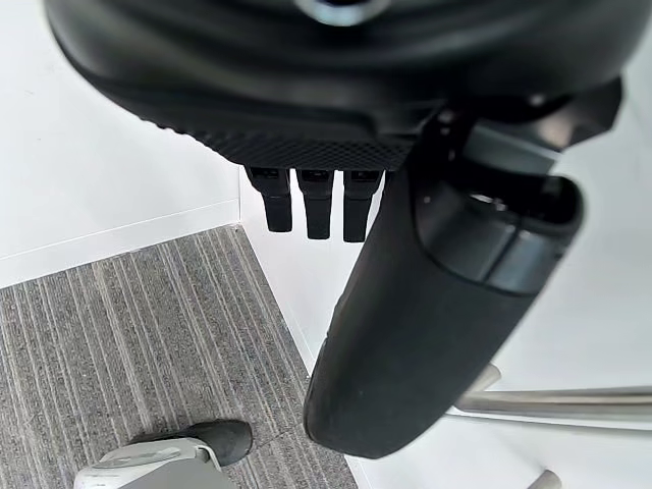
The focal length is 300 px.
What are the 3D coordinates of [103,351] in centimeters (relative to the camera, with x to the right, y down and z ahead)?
(-42.0, 16.7, 53.8)

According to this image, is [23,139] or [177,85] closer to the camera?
[177,85]

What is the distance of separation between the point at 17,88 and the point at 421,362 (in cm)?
41.5

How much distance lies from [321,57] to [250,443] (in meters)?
0.637

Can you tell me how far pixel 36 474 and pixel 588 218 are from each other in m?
0.736

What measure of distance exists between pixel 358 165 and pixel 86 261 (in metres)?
0.684

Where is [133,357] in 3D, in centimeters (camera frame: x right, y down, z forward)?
(-37.2, 17.8, 54.7)

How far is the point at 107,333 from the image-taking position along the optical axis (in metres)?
0.549

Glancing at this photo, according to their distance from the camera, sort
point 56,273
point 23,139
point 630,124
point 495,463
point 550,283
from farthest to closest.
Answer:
point 56,273, point 23,139, point 495,463, point 550,283, point 630,124

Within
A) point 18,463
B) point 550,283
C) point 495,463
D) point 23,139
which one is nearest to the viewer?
point 550,283

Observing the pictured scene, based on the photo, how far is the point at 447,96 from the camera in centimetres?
4.6

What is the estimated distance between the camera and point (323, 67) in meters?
0.042

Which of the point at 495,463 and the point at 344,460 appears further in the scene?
the point at 344,460

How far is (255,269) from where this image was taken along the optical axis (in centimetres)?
66.0

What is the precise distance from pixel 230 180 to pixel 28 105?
0.272 m

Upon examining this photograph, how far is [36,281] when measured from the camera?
0.545 metres

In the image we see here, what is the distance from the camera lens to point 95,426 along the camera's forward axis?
49.8cm

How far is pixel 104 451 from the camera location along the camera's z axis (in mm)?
488

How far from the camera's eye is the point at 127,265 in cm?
59.8

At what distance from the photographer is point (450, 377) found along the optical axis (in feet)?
0.212

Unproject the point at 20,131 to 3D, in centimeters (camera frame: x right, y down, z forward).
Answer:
(-32.8, -12.9, 30.5)

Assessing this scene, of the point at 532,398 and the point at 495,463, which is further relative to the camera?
the point at 495,463

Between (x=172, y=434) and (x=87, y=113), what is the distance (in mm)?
498
